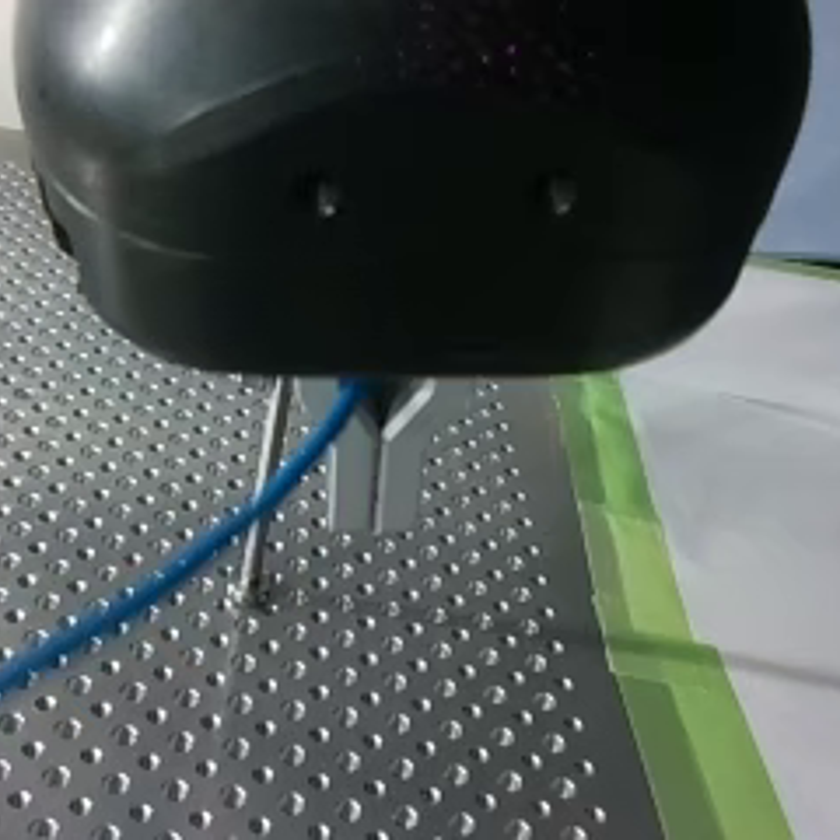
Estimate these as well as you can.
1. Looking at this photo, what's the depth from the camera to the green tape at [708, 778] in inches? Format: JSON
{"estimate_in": 15.9}
